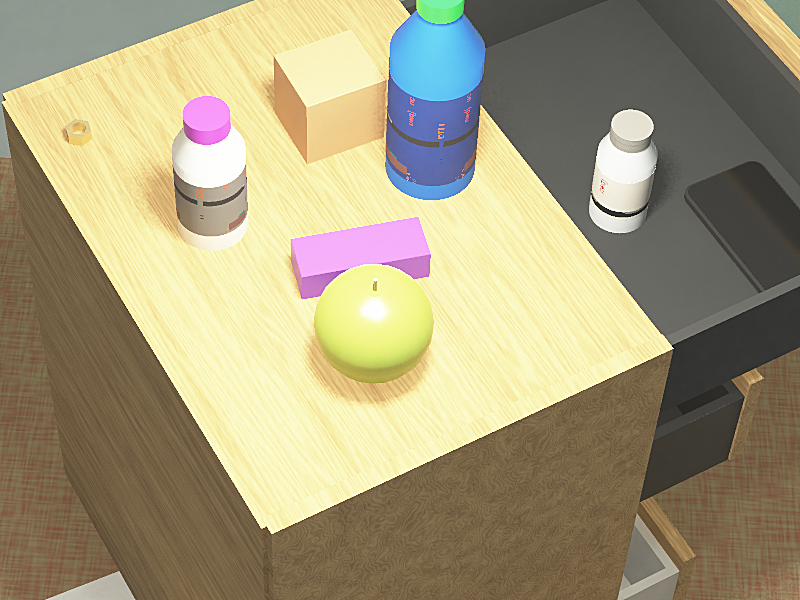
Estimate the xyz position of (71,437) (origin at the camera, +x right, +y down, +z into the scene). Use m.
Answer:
(-0.271, 0.113, 1.771)

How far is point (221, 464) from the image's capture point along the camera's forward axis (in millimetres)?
1321

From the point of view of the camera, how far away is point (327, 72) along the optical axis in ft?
4.73

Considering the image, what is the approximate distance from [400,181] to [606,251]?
0.662 feet

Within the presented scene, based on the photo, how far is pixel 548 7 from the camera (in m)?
1.70

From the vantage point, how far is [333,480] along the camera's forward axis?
1.31m

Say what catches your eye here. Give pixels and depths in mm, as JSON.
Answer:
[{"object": "block", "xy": [329, 96], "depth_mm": 1429}, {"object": "phone", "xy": [751, 222], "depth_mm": 1586}]

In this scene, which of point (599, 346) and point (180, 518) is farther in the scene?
point (180, 518)

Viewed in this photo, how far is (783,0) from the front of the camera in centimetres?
355.1

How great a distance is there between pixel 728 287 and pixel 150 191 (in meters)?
0.43

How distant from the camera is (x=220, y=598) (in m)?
1.48

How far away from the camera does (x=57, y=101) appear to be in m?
1.50

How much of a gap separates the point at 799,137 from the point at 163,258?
494 mm

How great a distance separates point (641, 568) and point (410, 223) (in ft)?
1.61

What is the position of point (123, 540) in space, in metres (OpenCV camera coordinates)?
(-0.224, 0.195, 1.739)

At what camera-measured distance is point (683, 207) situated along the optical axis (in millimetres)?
1604

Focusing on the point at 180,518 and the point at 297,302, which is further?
the point at 180,518

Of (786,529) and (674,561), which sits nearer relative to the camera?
(674,561)
